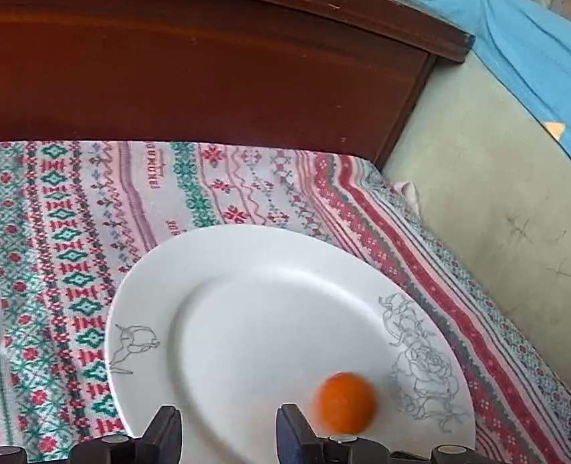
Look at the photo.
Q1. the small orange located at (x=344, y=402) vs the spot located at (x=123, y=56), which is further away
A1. The spot located at (x=123, y=56)

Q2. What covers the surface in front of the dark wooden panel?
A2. It is covered by a cloth with colourful patterned stripes.

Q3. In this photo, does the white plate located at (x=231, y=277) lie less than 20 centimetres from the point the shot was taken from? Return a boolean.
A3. False

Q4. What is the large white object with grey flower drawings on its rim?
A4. It is a plate.

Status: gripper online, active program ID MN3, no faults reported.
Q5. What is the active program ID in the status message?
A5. The active program ID is MN3.

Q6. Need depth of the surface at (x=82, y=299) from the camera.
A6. About 23.2 centimetres

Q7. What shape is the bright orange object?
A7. It is round, like a ball.

